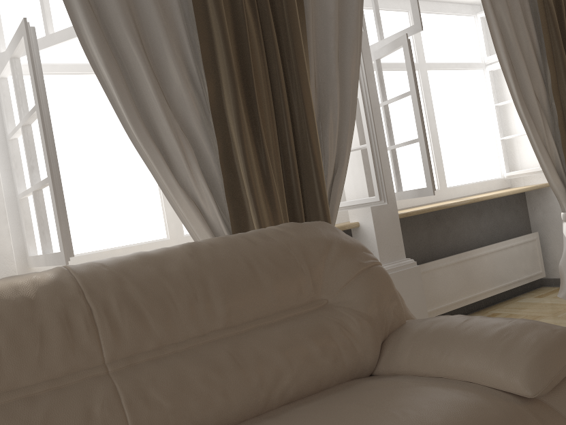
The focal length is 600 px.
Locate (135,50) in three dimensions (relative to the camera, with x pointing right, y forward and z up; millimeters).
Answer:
(-551, 2271, 604)

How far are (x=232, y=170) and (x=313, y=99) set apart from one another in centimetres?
57

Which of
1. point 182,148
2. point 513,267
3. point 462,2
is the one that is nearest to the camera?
point 182,148

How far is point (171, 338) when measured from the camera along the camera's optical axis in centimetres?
147

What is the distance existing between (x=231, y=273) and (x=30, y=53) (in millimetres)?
1237

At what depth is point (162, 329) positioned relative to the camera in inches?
57.4

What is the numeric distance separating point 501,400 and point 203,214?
143cm

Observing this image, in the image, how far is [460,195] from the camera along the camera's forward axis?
14.6 ft

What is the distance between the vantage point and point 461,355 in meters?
1.47

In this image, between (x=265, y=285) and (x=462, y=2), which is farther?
(x=462, y=2)

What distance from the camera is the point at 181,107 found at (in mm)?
2397

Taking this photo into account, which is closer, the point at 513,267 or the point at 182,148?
the point at 182,148

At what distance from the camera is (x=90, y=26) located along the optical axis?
219 centimetres

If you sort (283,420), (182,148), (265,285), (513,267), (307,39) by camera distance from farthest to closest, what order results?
1. (513,267)
2. (307,39)
3. (182,148)
4. (265,285)
5. (283,420)

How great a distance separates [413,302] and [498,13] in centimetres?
180

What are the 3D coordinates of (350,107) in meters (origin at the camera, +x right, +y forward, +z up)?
(0.32, 2.85, 0.50)

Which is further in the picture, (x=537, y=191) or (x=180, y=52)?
(x=537, y=191)

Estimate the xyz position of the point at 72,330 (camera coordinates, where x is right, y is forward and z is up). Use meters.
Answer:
(-0.47, 1.37, -0.26)

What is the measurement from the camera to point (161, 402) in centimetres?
134

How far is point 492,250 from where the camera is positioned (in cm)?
426

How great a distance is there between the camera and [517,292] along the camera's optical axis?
14.9ft

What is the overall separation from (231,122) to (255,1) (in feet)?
1.90

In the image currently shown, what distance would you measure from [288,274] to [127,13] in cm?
123
